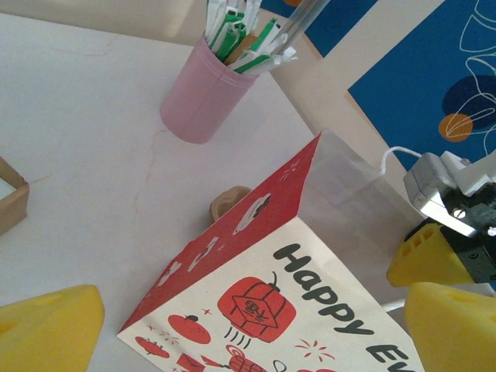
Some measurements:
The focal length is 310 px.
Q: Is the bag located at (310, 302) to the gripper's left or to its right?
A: right
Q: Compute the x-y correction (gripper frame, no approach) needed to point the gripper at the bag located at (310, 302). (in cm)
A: right by 3.3 centimeters and down by 6.2 centimeters
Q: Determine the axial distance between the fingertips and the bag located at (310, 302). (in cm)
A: 5.7 centimeters
